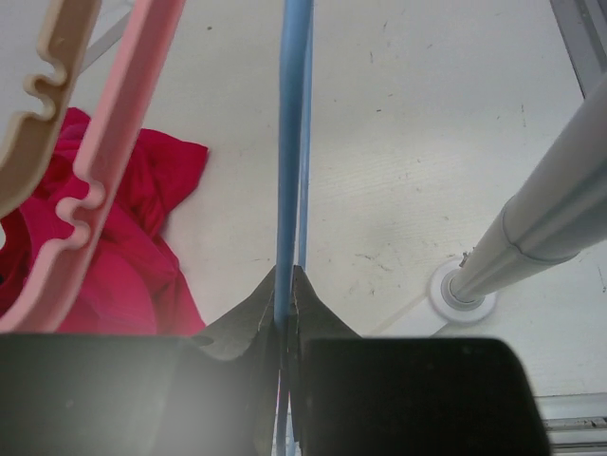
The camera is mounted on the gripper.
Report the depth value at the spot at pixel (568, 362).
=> About 0.312 metres
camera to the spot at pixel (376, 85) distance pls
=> About 0.414 metres
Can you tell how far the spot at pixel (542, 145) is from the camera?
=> About 0.355 metres
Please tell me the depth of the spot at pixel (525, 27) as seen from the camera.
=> About 0.384 metres
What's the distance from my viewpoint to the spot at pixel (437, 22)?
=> About 0.411 metres
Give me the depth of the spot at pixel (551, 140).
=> About 0.354 metres
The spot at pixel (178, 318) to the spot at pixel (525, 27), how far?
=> About 0.483 metres
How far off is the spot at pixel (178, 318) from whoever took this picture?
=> About 0.409 metres
